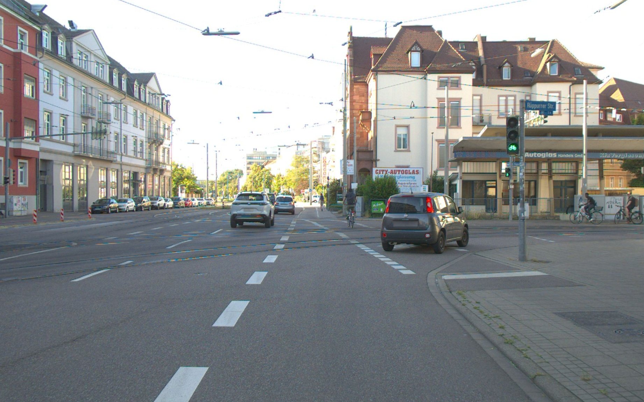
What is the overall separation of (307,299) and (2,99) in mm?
43250

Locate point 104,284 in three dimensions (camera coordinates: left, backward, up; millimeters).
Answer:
(3566, -9328, -1308)

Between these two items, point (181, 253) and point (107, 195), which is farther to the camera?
point (107, 195)

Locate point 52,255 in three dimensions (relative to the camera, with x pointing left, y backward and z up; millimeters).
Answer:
(6652, -14057, -1273)

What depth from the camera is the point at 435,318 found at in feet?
22.4

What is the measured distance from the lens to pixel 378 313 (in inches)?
280

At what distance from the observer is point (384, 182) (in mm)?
39160

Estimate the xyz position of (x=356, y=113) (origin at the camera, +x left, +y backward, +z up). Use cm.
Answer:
(-368, -6102, 905)

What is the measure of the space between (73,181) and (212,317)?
54.0 metres

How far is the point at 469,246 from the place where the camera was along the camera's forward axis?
16217mm

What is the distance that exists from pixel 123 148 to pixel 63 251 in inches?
2298

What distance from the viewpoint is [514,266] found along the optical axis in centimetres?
1147

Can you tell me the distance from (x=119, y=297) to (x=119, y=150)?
211 feet

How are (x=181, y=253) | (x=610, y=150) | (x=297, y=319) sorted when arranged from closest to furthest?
1. (x=297, y=319)
2. (x=181, y=253)
3. (x=610, y=150)

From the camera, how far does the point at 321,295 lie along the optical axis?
27.5ft

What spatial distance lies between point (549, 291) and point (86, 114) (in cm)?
5865

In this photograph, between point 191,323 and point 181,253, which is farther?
point 181,253

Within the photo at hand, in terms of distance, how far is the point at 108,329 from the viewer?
20.6 feet

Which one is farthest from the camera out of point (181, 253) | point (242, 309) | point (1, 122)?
point (1, 122)

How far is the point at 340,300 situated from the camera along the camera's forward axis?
7.99 m

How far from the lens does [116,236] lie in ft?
69.1

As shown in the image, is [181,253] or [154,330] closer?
[154,330]

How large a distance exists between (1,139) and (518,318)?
149ft
